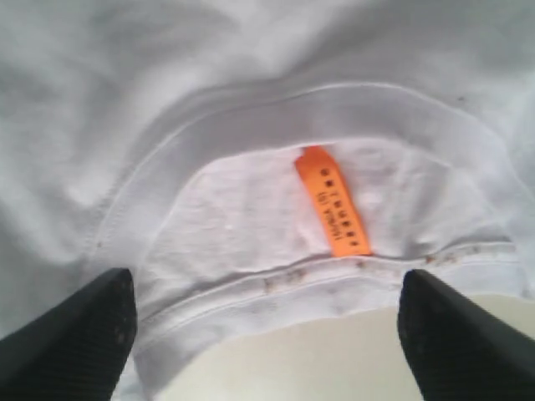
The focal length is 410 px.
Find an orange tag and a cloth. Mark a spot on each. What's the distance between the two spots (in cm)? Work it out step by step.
Orange tag: at (320, 173), depth ≈ 14.0 cm
Cloth: at (159, 119), depth ≈ 13.6 cm
Difference across the image ≈ 5.7 cm
Depth difference = 14.0 - 13.6 = 0.4 cm
Straight-line distance = √(difference across the image² + depth difference²) = √(5.7² + 0.4²) = 5.7 cm
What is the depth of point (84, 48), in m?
0.129
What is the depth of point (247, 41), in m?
0.133
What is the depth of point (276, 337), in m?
0.169
